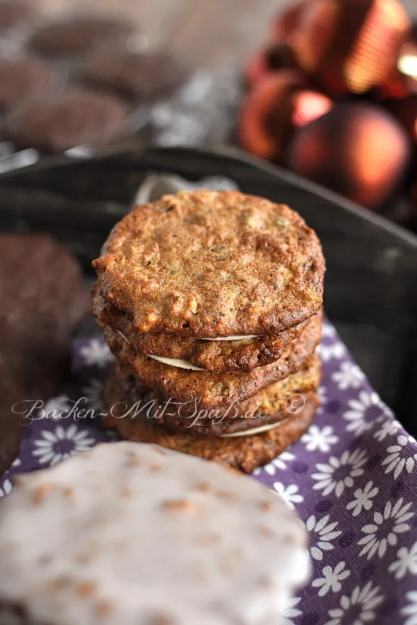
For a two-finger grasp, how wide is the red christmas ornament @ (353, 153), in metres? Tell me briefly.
The red christmas ornament @ (353, 153) measures 0.058 m across.
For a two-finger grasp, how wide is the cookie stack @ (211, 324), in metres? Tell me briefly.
The cookie stack @ (211, 324) measures 0.074 m across.
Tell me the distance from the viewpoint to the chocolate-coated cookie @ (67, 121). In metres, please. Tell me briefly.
The camera is separated from the chocolate-coated cookie @ (67, 121) by 0.557 m.
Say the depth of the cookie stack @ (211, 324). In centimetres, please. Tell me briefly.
Seen from the camera, the cookie stack @ (211, 324) lies at a depth of 31.2 cm.
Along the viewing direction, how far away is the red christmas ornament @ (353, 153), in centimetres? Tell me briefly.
The range from the camera to the red christmas ornament @ (353, 153) is 47.3 cm.
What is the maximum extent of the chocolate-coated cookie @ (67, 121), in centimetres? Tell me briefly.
From one end to the other, the chocolate-coated cookie @ (67, 121) is roughly 6.9 cm.
